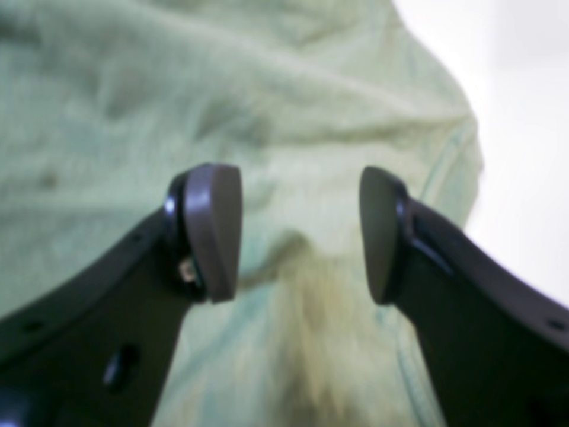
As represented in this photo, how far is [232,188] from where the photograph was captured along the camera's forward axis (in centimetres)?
10.5

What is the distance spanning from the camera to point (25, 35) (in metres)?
0.151

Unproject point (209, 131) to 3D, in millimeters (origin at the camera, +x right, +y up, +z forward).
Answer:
(-38, 41, 167)

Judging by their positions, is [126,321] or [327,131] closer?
[126,321]

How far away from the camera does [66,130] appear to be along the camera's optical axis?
15.3 centimetres

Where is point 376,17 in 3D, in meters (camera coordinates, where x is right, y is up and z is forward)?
(0.050, 0.107, 0.175)

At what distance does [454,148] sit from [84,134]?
0.619 ft

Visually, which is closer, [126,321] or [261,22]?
[126,321]

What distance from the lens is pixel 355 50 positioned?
0.175 m

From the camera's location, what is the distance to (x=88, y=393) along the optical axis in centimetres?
6.0

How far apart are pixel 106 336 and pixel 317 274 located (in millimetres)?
117

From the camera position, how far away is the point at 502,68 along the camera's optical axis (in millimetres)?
181

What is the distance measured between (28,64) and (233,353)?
0.539ft

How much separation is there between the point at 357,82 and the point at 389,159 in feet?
0.146

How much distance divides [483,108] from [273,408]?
19.6cm

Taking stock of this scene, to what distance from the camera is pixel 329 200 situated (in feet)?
0.559

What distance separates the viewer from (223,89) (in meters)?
0.165

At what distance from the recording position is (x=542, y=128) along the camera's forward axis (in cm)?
18.2

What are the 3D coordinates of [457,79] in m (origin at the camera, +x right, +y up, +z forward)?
(0.098, 0.075, 0.178)

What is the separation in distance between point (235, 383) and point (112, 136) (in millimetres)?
132

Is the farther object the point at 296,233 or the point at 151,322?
the point at 296,233
